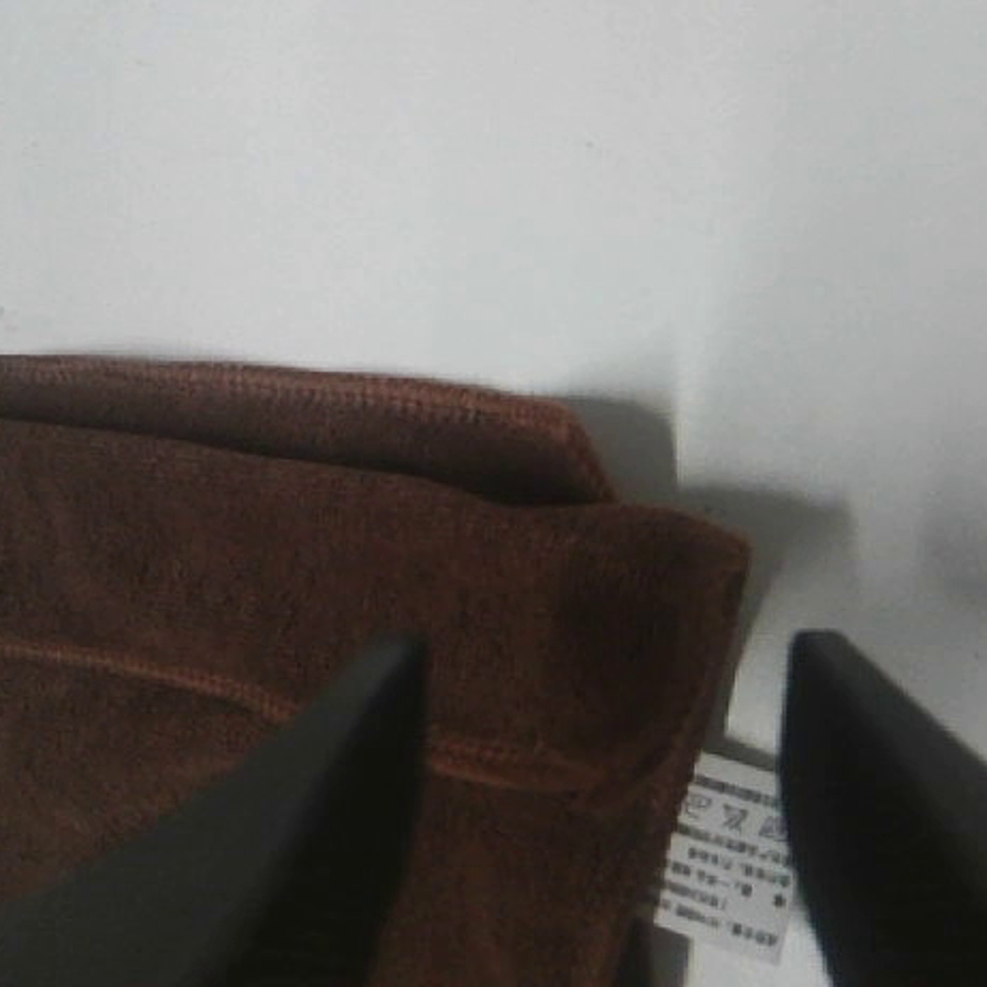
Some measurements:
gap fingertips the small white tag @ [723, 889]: 54 mm.
